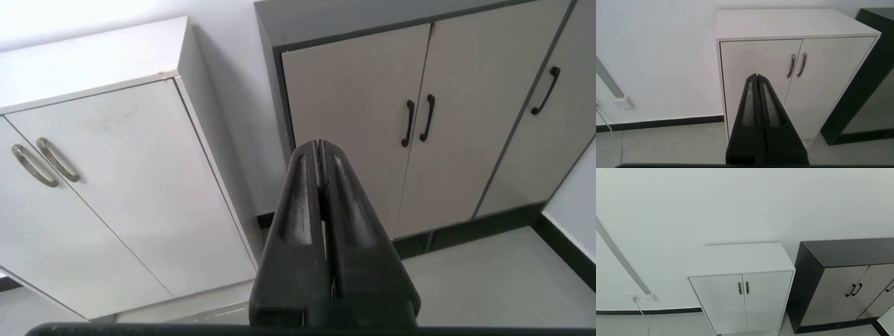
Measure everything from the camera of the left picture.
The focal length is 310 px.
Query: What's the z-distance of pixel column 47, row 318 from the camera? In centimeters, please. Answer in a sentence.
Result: The range from the camera to pixel column 47, row 318 is 99.6 cm.
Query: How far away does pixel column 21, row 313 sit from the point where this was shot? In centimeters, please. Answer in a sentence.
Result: The distance from the camera to pixel column 21, row 313 is 102.3 cm.
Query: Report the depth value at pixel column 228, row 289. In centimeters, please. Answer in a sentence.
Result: The picture puts pixel column 228, row 289 at a depth of 105.5 cm.
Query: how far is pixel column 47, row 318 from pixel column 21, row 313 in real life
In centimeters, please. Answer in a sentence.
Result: As the crow flies, pixel column 21, row 313 to pixel column 47, row 318 is 11.4 cm.
